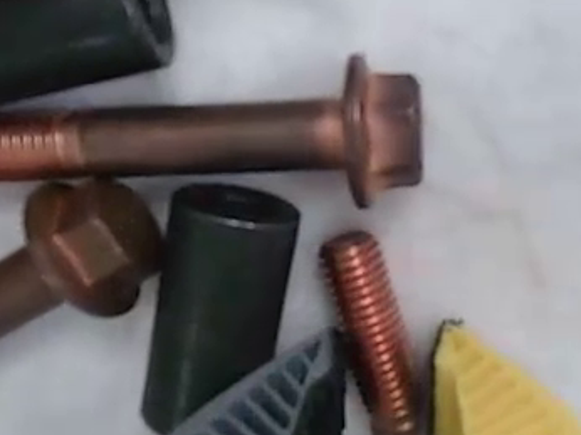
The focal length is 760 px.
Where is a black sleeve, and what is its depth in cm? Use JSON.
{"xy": [214, 303], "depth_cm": 10.2}
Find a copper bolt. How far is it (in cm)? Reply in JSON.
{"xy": [365, 291], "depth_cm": 11.3}
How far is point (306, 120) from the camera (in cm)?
9.8
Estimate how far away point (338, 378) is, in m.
0.11
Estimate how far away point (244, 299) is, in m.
0.10
